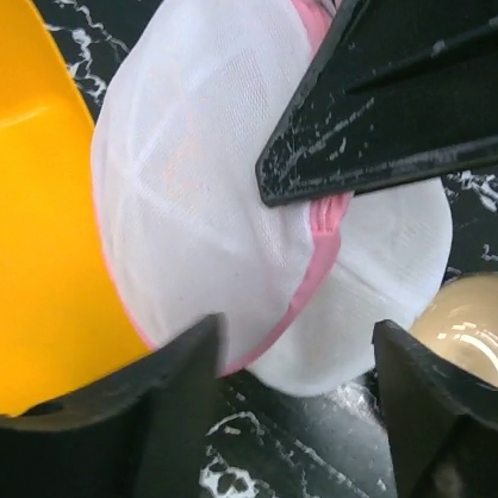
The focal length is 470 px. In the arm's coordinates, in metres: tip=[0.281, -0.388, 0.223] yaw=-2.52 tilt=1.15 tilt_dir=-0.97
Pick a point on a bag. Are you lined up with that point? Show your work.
Bag: pixel (300, 278)
Spot straight below the gripper: (298, 331)
Error right in the image ≈ 0.000 m
Error up in the image ≈ 0.012 m
Image right, in the arm's axes = (cos(yaw), sin(yaw)) = (cos(-2.52), sin(-2.52)) = (-0.813, -0.582)
Image up, in the arm's axes = (-sin(yaw), cos(yaw)) = (0.582, -0.813)
Move = error right × image right + error up × image up = 0.000 × (-0.813, -0.582) + 0.012 × (0.582, -0.813) = (0.007, -0.010) m
Goal = tip + move = (0.281, -0.388) + (0.007, -0.010) = (0.288, -0.398) m
Distance to move = √(0.007² + (-0.010)²) = 0.012 m
Lined up (within 0.02 m)? 0.012 < 0.02, so yes
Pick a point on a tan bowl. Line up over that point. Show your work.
Tan bowl: pixel (497, 325)
Spot straight below the gripper: (298, 331)
Error right in the image ≈ 0.147 m
Error up in the image ≈ 0.033 m
Image right, in the arm's axes = (cos(yaw), sin(yaw)) = (cos(-2.52), sin(-2.52)) = (-0.813, -0.582)
Image up, in the arm's axes = (-sin(yaw), cos(yaw)) = (0.582, -0.813)
Move = error right × image right + error up × image up = 0.147 × (-0.813, -0.582) + 0.033 × (0.582, -0.813) = (-0.100, -0.112) m
Goal = tip + move = (0.281, -0.388) + (-0.100, -0.112) = (0.181, -0.500) m
Distance to move = √((-0.100)² + (-0.112)²) = 0.150 m
Lined up to begin with (within 0.02 m)? 0.150 ≥ 0.02, so no
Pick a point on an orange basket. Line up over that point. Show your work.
Orange basket: pixel (25, 323)
Spot straight below the gripper: (298, 331)
Error right in the image ≈ -0.199 m
Error up in the image ≈ 0.035 m
Image right, in the arm's axes = (cos(yaw), sin(yaw)) = (cos(-2.52), sin(-2.52)) = (-0.813, -0.582)
Image up, in the arm's axes = (-sin(yaw), cos(yaw)) = (0.582, -0.813)
Move = error right × image right + error up × image up = -0.199 × (-0.813, -0.582) + 0.035 × (0.582, -0.813) = (0.182, 0.087) m
Goal = tip + move = (0.281, -0.388) + (0.182, 0.087) = (0.463, -0.301) m
Distance to move = √(0.182² + 0.087²) = 0.202 m
Lined up to begin with (within 0.02 m)? 0.202 ≥ 0.02, so no
